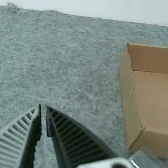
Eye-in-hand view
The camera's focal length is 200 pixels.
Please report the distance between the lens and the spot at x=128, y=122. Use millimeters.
316 millimeters
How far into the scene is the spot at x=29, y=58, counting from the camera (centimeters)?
40.7 centimeters
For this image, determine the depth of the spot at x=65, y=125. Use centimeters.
11.1 centimeters
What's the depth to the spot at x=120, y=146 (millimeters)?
314 millimeters
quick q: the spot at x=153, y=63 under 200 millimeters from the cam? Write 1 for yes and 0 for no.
0
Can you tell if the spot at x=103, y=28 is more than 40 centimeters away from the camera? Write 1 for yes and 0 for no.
1
